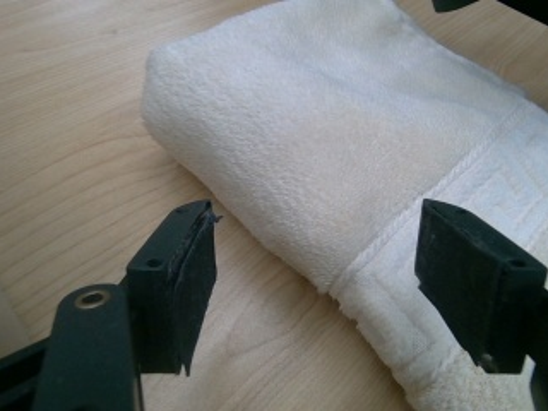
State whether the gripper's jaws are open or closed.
The gripper's jaws are open.
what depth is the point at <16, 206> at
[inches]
Around 6.9 inches
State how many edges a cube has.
12 edges
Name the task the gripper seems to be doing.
Picking up or handling a towel
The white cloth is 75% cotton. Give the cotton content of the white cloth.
75%
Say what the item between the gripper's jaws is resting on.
The towel is resting on a light wood-grain surface.
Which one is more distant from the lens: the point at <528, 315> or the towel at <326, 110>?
The towel at <326, 110>
